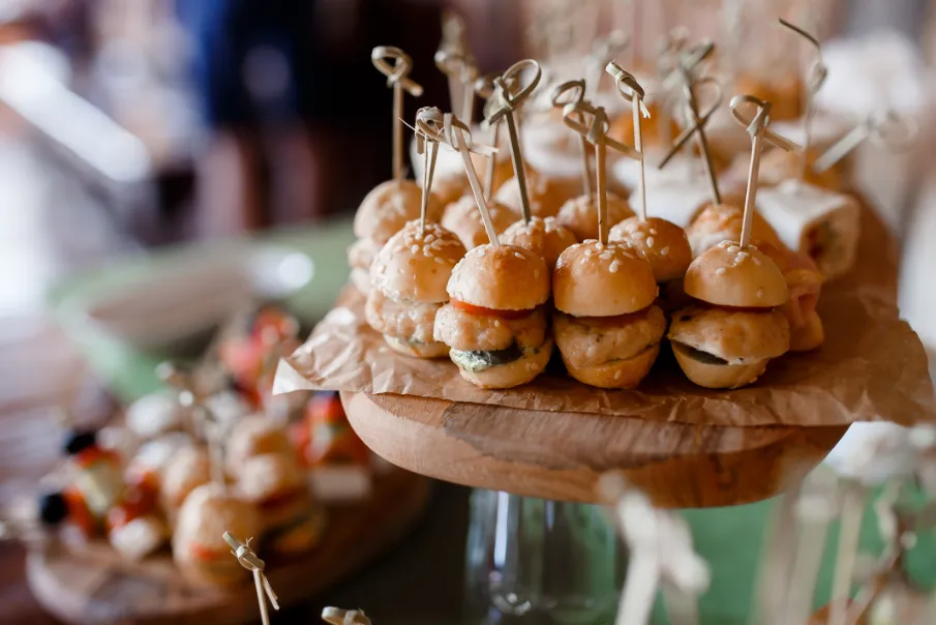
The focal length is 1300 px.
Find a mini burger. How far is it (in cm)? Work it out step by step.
Position in the image: (606, 315)
Opposite edges: (593, 241), (620, 387)
Apparent span = √((620 − 593)² + (387 − 241)²) = 148 px
Actual span ≈ 5.8 cm
Distance from the camera = focal length × actual span ÷ apparent span = 1300 × 5.8 ÷ 148 = 50.9 cm
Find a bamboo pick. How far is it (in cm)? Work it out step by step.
Position in the image: (810, 92)
Opposite edges: (802, 181), (810, 34)
Apparent span = √((810 − 802)² + (181 − 34)²) = 147 px
Actual span ≈ 7.0 cm
Distance from the camera = focal length × actual span ÷ apparent span = 1300 × 7.0 ÷ 147 = 61.9 cm
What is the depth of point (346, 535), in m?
0.72
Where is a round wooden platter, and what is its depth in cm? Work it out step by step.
Position in the image: (585, 450)
Opposite edges: (358, 434), (813, 467)
Apparent span = √((813 − 358)² + (467 − 434)²) = 456 px
Actual span ≈ 16.9 cm
Distance from the camera = focal length × actual span ÷ apparent span = 1300 × 16.9 ÷ 456 = 48.2 cm
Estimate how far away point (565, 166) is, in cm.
72.5
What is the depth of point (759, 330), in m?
0.51
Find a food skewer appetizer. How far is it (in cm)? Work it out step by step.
Position in the image: (734, 292)
Opposite edges: (720, 387), (763, 101)
Apparent span = √((763 − 720)² + (387 − 101)²) = 289 px
Actual span ≈ 11.3 cm
Distance from the camera = focal length × actual span ÷ apparent span = 1300 × 11.3 ÷ 289 = 50.8 cm
